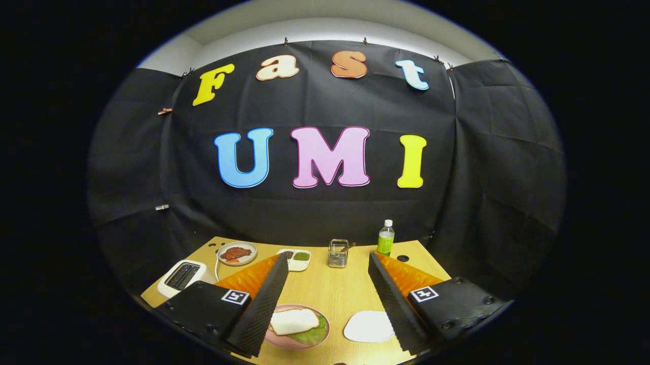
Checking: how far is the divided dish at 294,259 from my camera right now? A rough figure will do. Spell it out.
six hundred twenty-seven millimetres
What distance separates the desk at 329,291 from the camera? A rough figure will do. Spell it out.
four hundred forty-eight millimetres
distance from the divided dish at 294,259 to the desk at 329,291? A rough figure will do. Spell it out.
two hundred thirty-six millimetres
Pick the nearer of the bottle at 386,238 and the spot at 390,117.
the bottle at 386,238
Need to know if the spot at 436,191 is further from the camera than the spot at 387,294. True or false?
true
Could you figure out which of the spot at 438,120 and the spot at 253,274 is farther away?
the spot at 438,120
